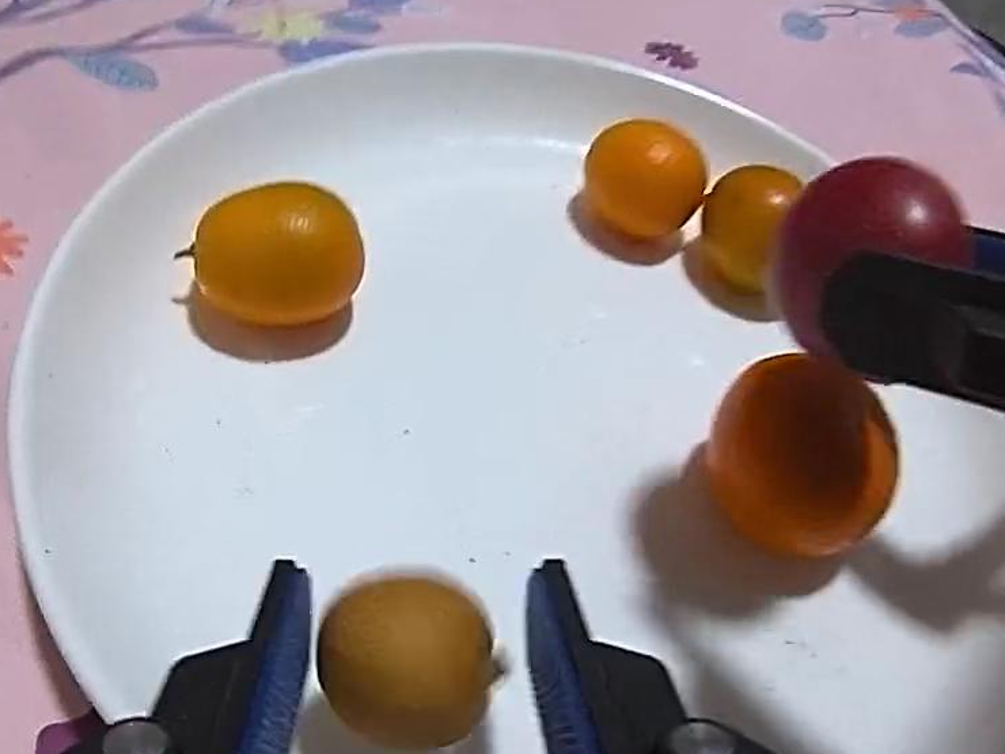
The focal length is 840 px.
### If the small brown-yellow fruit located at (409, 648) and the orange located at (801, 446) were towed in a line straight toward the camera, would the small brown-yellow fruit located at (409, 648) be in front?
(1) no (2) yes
(2)

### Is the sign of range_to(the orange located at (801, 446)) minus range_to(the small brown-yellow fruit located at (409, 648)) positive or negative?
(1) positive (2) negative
(1)

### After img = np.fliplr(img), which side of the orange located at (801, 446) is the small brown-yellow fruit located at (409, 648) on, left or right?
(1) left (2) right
(2)

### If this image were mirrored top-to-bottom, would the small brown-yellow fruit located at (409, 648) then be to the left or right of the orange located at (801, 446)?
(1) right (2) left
(2)

